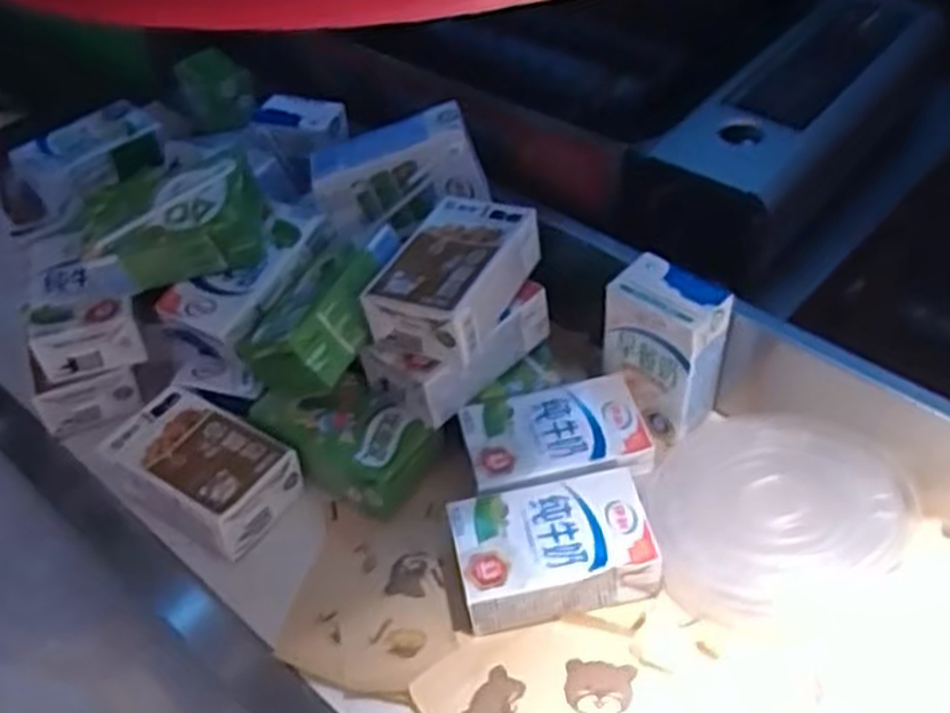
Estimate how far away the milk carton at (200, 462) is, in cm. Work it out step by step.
Edges: (125, 421), (277, 521)
Real span ≈ 11.3 cm
Span in pixels = √((277 − 125)² + (521 − 421)²) = 182 px
Focal length ≈ 950 px
Depth = focal length × real span ÷ span in pixels = 950 × 11.3 ÷ 182 = 59.0 cm
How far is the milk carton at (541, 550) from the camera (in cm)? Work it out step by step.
Edges: (459, 571), (652, 529)
Real span ≈ 11.1 cm
Span in pixels = √((652 − 459)² + (571 − 529)²) = 198 px
Depth = focal length × real span ÷ span in pixels = 950 × 11.1 ÷ 198 = 53.3 cm
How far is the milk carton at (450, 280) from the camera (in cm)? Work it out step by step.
Edges: (529, 208), (408, 352)
Real span ≈ 11.5 cm
Span in pixels = √((529 − 408)² + (352 − 208)²) = 188 px
Depth = focal length × real span ÷ span in pixels = 950 × 11.5 ÷ 188 = 58.1 cm
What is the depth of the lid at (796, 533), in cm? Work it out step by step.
Edges: (647, 512), (916, 512)
Real span ≈ 15.0 cm
Span in pixels = 916 − 647 = 269 px
Depth = focal length × real span ÷ span in pixels = 950 × 15.0 ÷ 269 = 53.0 cm
